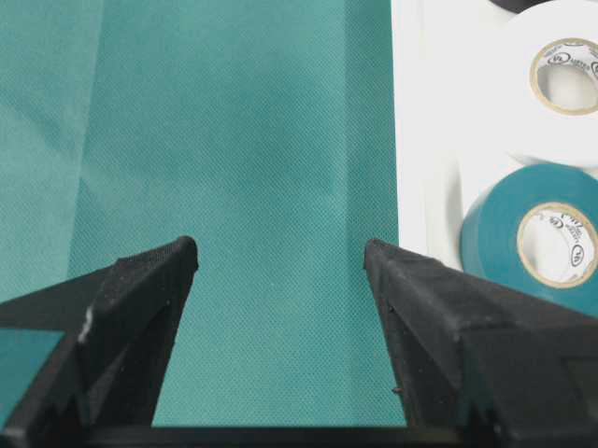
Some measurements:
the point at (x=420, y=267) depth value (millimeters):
124
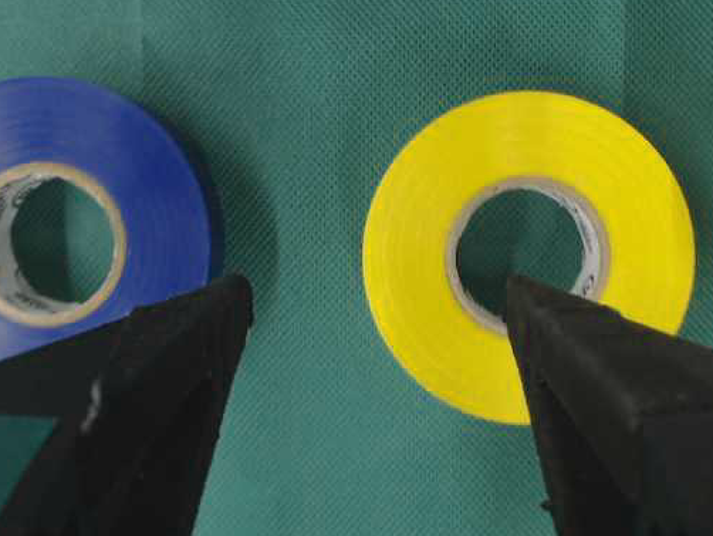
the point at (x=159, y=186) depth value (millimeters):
208
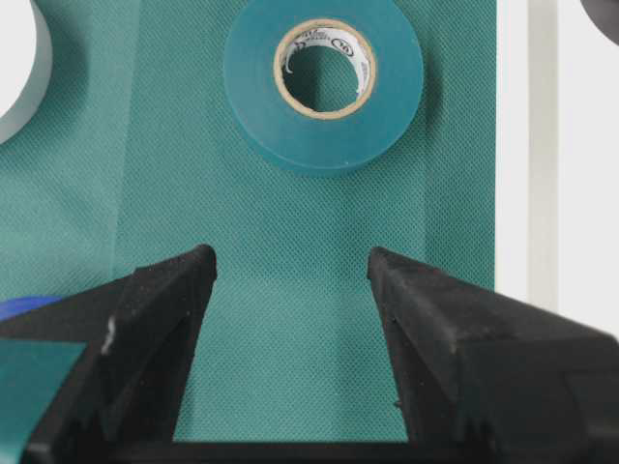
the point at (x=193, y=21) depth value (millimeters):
237
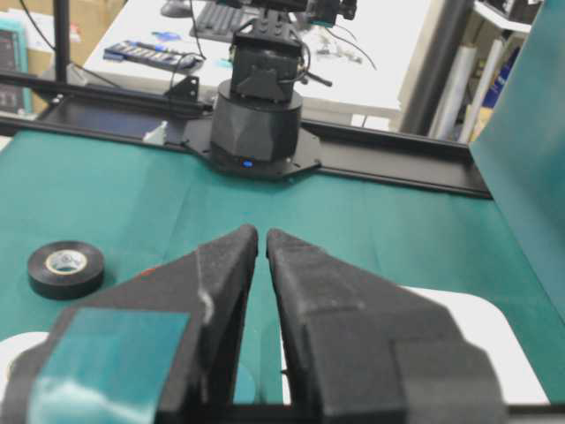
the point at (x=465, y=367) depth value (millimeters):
79
